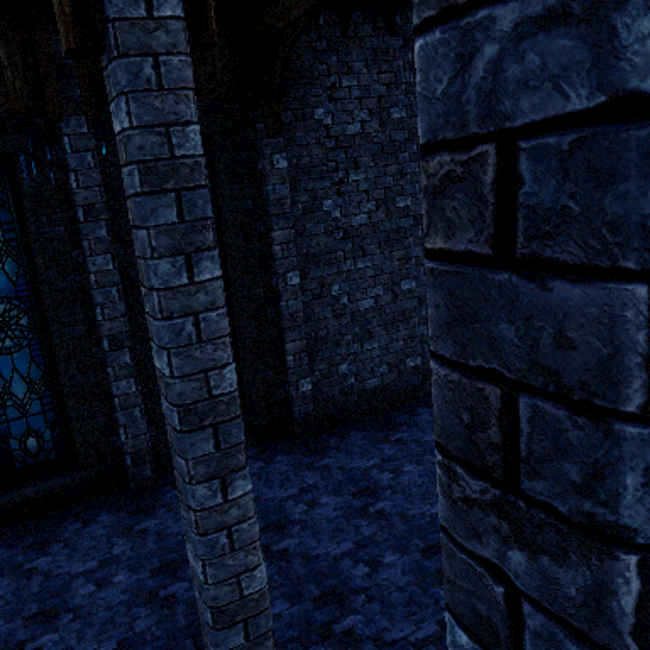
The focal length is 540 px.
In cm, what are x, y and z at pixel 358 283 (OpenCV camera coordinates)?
(53, -77, 1000)

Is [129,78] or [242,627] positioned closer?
[129,78]

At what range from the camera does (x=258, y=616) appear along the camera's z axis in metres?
4.25

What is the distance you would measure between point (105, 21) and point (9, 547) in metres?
7.30

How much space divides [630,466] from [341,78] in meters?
9.30

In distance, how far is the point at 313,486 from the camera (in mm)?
8396

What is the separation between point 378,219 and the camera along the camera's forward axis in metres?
9.97

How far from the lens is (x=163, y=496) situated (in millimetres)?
8333

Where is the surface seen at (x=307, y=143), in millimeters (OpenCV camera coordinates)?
(-342, -3043, 8972)

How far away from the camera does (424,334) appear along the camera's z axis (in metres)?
11.0

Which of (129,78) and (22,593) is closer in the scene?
(129,78)

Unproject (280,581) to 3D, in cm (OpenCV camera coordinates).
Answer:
(-57, 302, 648)

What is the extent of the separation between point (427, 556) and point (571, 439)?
651 centimetres

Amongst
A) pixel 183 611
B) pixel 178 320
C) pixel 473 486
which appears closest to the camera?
pixel 473 486

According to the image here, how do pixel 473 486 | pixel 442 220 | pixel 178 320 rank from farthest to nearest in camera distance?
pixel 178 320 → pixel 473 486 → pixel 442 220

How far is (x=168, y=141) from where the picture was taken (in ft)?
10.7

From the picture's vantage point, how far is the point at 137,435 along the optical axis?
8.30 metres

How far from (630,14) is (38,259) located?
26.0 feet

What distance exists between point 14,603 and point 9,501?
5.80 ft

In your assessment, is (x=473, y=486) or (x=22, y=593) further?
(x=22, y=593)

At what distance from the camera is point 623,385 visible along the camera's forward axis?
83 cm

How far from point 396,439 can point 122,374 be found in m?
4.78

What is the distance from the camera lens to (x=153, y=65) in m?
3.14
